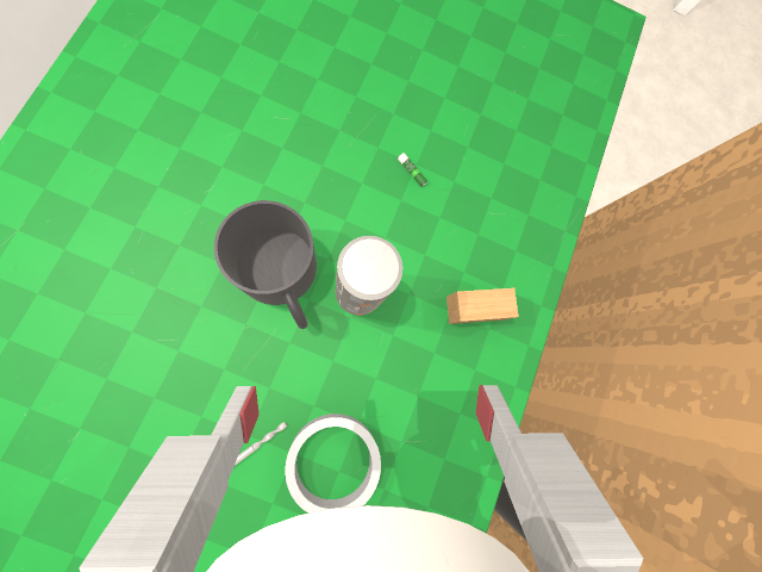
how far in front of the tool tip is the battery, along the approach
352 mm
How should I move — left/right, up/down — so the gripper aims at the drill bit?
left by 114 mm / down by 195 mm
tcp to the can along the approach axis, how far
162 mm
